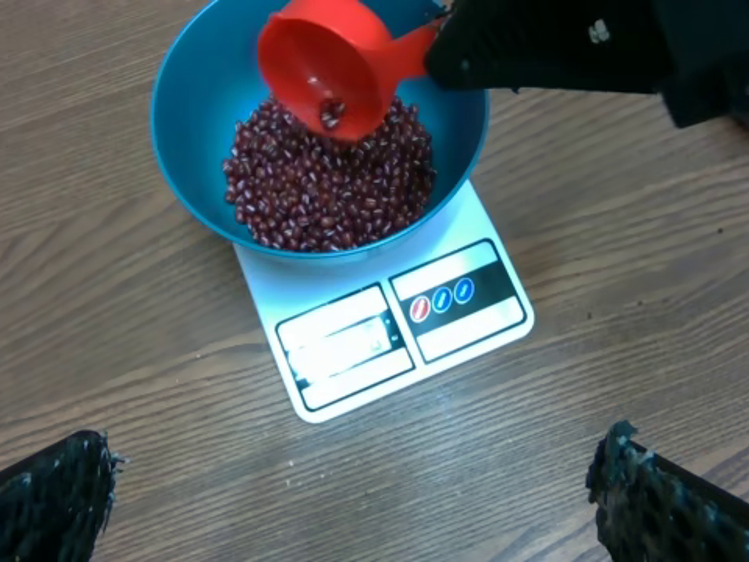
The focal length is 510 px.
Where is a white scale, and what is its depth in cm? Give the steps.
Position in the image: (376, 320)
Opposite edges: (268, 338), (502, 247)
Span in pixels = √((502 − 268)² + (338 − 247)²) = 251 px
Physical span ≈ 15.1 cm
Depth = focal length × physical span / span in pixels = 510 × 15.1 / 251 = 30.7 cm
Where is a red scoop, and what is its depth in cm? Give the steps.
Position in the image: (331, 56)
Opposite edges: (259, 43), (397, 84)
Span in pixels = √((397 − 259)² + (84 − 43)²) = 144 px
Physical span ≈ 6.3 cm
Depth = focal length × physical span / span in pixels = 510 × 6.3 / 144 = 22.3 cm
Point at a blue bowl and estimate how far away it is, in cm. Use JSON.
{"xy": [209, 88], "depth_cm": 28.8}
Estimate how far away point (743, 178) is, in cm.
33.8
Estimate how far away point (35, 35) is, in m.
0.40
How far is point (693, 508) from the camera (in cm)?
6.9
